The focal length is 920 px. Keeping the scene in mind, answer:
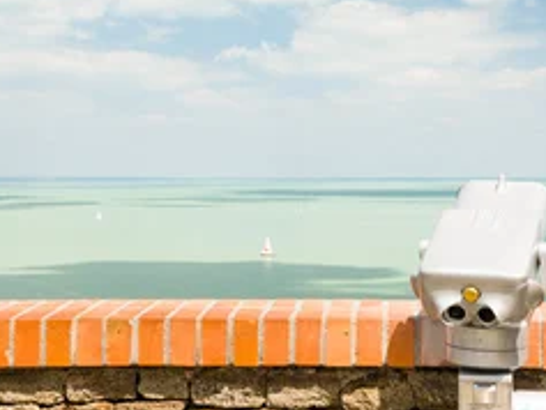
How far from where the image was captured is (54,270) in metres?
26.0

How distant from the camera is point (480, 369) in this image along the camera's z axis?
2.01 m

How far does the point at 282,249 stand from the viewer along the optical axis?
32065 millimetres

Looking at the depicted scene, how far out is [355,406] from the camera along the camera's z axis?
2.44 m

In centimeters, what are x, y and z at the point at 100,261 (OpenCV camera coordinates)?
(-528, 171, 2901)

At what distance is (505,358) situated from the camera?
1997mm

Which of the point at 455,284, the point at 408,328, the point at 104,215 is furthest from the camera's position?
the point at 104,215

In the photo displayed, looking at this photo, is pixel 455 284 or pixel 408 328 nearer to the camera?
pixel 455 284

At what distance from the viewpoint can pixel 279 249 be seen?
32.0m

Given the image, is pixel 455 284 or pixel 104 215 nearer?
pixel 455 284

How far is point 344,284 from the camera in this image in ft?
69.1

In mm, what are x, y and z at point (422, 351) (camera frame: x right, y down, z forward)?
(383, 371, 2353)

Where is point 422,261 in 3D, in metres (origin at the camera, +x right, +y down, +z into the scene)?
(0.32, 0.12, 1.94)

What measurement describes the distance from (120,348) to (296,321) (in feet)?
1.50

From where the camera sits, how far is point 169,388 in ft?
8.17

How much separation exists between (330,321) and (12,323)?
82 cm

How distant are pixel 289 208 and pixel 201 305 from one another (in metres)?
69.7

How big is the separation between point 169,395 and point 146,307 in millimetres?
244

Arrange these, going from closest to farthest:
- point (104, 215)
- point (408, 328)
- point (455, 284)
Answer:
point (455, 284) < point (408, 328) < point (104, 215)

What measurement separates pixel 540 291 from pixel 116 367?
1.14 m

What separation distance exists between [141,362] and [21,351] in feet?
1.01

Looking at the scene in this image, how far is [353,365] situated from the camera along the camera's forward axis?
2.39m
